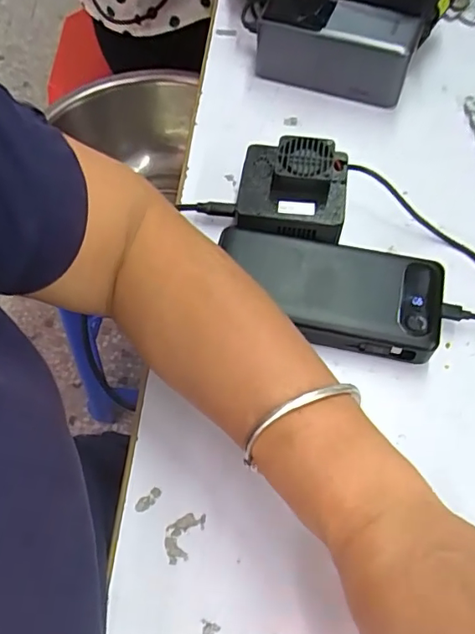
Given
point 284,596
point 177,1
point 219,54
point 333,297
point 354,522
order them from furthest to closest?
point 177,1 → point 219,54 → point 333,297 → point 284,596 → point 354,522

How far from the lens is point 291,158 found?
392 mm

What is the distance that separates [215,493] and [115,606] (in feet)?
0.280

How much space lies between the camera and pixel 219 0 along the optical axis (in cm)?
58.3

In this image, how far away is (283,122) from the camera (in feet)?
1.585

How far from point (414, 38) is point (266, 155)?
0.173 m

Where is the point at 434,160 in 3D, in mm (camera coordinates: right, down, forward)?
(167, -129, 469)

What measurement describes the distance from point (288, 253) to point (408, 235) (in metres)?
0.111

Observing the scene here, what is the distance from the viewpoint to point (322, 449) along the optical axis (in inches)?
8.72

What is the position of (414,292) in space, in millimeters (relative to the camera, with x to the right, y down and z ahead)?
(118, -14, 355)

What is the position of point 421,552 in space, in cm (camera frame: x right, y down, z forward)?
(7.1, 9.1, 19.1)

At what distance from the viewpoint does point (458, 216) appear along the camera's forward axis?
16.66 inches

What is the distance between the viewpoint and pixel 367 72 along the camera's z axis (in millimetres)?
481

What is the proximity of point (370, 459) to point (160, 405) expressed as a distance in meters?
0.149

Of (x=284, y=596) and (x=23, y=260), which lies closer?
(x=23, y=260)

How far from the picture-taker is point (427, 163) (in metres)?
0.467

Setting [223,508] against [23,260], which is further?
[223,508]

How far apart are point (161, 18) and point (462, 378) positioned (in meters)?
0.706

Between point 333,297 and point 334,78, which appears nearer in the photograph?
point 333,297

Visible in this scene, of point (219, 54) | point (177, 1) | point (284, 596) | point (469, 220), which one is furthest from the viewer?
point (177, 1)

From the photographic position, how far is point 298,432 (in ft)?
0.747

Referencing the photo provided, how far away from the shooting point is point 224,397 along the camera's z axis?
25.5 cm

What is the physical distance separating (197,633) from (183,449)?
0.106 meters
